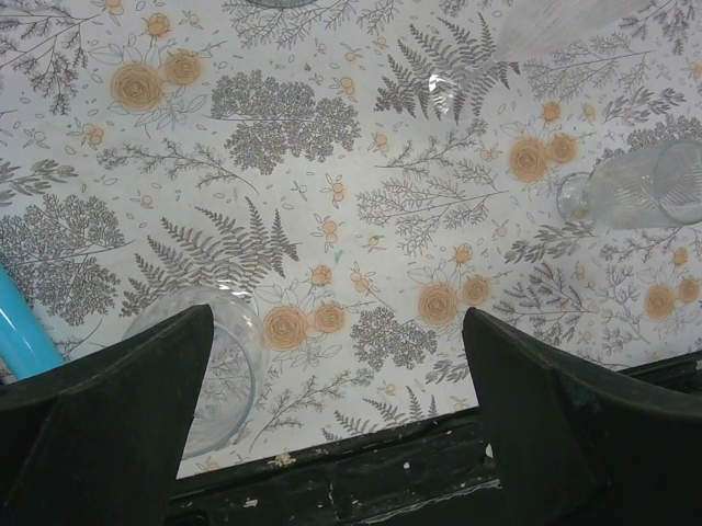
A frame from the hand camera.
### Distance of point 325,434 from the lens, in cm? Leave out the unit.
39.5

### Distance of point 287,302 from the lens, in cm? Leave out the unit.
38.4

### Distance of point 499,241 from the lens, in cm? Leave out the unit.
42.4

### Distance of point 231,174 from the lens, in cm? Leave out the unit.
37.1

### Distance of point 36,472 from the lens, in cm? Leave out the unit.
6.4

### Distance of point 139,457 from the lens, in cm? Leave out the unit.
9.7

